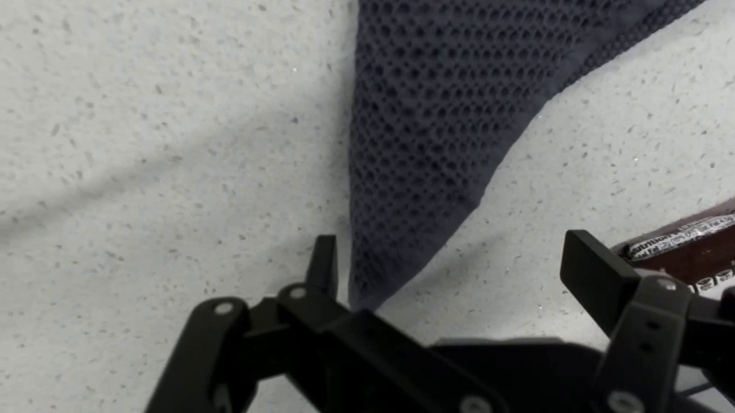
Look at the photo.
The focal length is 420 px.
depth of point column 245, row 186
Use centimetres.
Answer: It's about 17.3 cm away.
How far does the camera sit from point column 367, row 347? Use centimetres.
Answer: Roughly 8.5 cm from the viewpoint.
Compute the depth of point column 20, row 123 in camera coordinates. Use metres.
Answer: The depth is 0.152 m.
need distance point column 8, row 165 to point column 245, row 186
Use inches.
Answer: My estimate is 3.4 in.
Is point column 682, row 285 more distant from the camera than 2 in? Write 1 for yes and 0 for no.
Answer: 1
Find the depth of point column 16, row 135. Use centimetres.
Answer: 15.4 cm from the camera.
